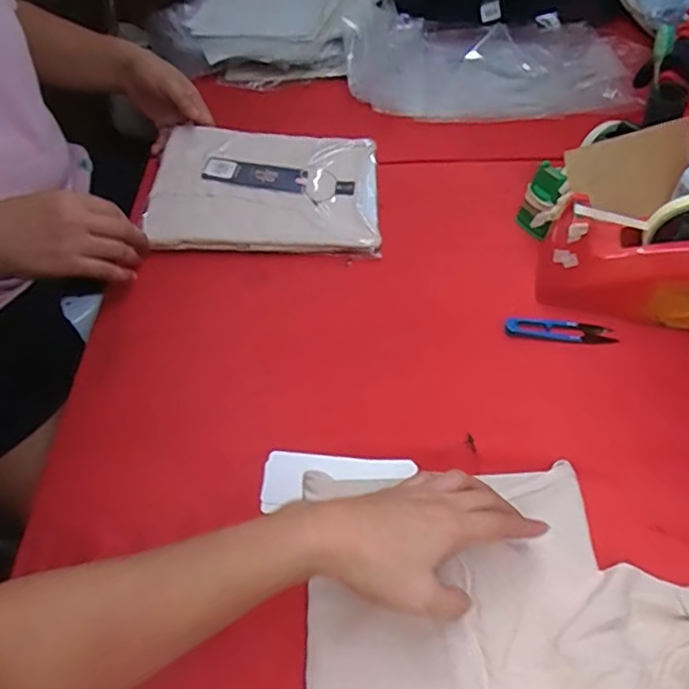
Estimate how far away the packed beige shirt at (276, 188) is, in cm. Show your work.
Edges: (148, 194), (377, 197)
Actual span ≈ 27.3 cm
Span in pixels = sqrt((377 - 148)^2 + (197 - 194)^2) = 229 px
Focal length ≈ 580 px
Distance = focal length * actual span / span in pixels = 580 * 27.3 / 229 = 69.1 cm
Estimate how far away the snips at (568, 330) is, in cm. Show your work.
Edges: (503, 329), (616, 338)
Actual span ≈ 10.8 cm
Span in pixels = sqrt((616 - 503)^2 + (338 - 329)^2) = 113 px
Distance = focal length * actual span / span in pixels = 580 * 10.8 / 113 = 55.4 cm
